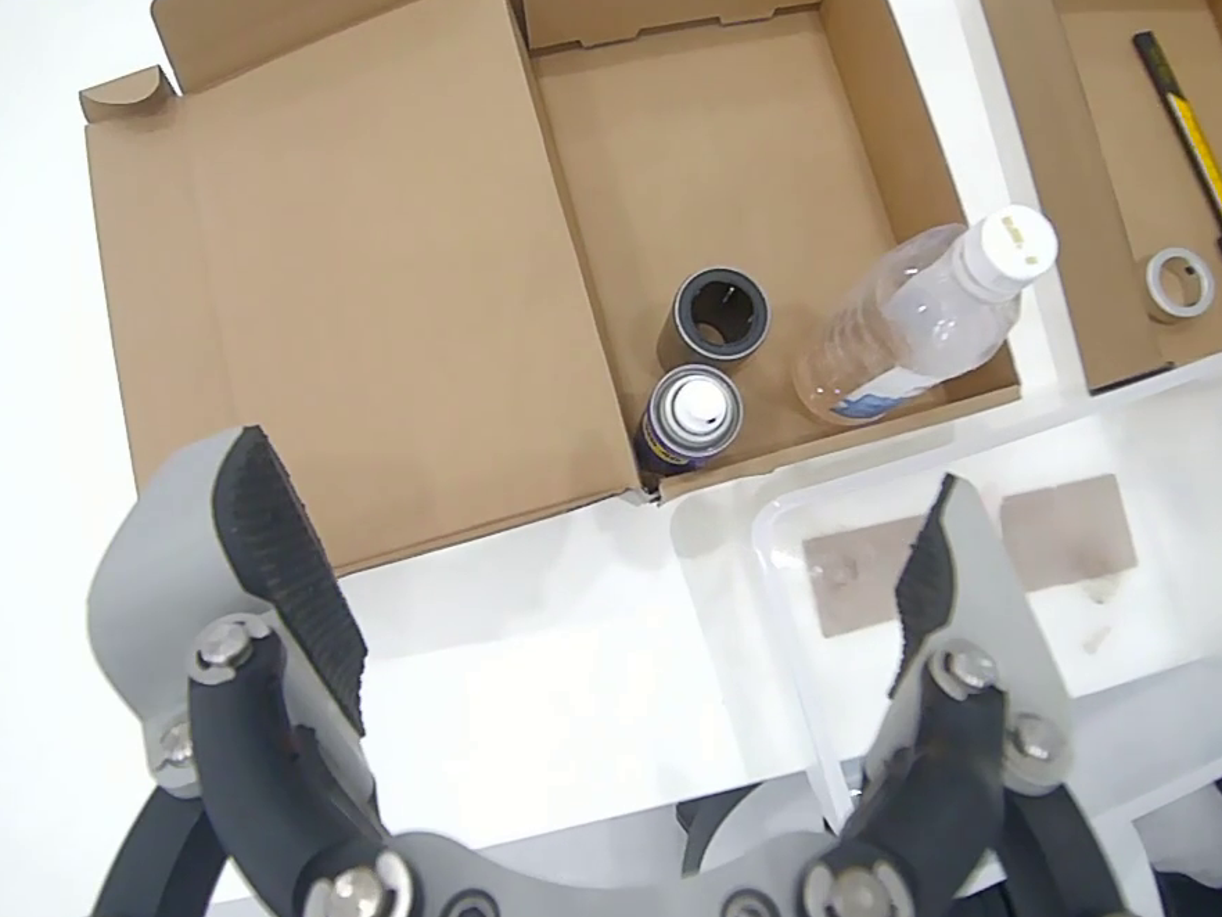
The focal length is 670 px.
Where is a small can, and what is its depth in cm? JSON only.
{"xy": [689, 421], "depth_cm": 30.2}
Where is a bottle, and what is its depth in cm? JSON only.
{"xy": [935, 310], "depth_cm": 26.7}
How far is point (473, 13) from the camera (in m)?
0.364
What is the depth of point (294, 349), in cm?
36.1
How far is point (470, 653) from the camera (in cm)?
38.1
